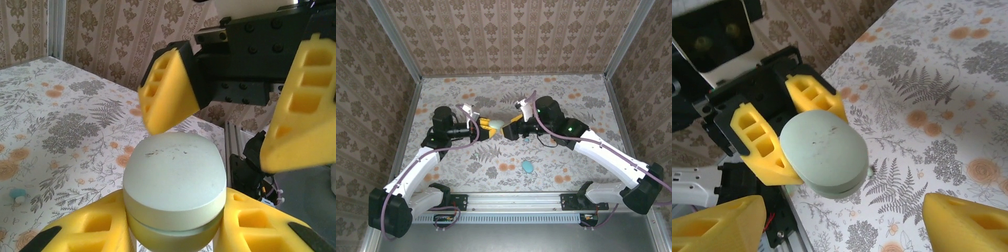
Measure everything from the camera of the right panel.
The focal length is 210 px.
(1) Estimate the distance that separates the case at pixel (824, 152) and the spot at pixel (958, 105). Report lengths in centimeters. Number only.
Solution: 36.4
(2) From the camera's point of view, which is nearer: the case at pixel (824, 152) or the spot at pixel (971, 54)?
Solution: case at pixel (824, 152)
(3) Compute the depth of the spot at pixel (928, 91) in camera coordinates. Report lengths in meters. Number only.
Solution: 0.434
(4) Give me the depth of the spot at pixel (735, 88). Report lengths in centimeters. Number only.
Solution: 15.5
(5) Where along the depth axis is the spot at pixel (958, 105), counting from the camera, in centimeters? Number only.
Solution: 38.6
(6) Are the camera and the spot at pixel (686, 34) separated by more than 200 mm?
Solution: No.
